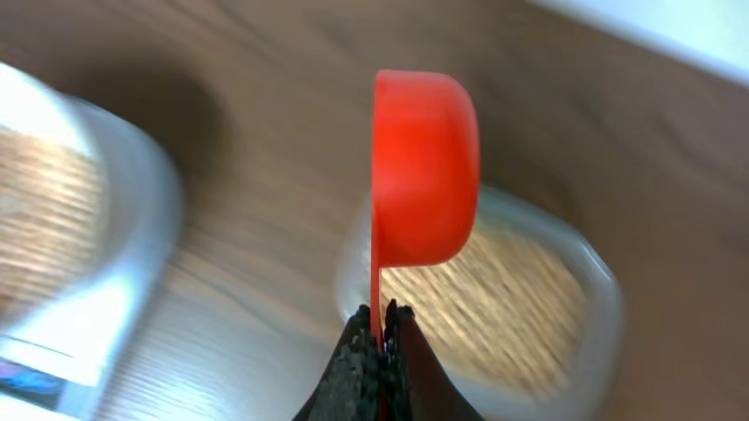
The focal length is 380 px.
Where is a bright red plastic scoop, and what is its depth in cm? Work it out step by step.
Pixel: (425, 142)
Edges: (373, 205), (476, 206)
Apparent span = √((476 − 373)² + (206 − 205)²) = 103 px
Physical span ≈ 2.8 cm
Distance = focal length × physical span ÷ apparent span = 380 × 2.8 ÷ 103 = 10.3 cm
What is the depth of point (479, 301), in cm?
25.6
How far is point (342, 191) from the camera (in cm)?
30.2
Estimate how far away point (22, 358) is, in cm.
25.0
